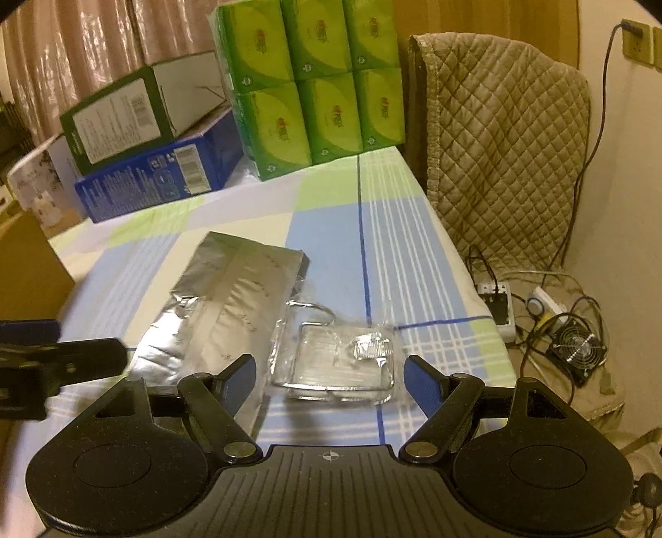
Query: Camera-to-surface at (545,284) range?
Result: 61.5 centimetres.
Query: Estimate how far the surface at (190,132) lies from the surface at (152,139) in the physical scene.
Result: 5.9 centimetres.
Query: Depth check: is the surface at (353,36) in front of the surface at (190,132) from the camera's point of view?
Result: Yes.
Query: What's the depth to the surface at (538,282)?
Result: 62.4 centimetres.
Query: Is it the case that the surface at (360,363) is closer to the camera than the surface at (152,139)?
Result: Yes.
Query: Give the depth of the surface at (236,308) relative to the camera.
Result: 20.1 centimetres.
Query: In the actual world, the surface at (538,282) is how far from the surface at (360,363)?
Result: 65.6 centimetres.
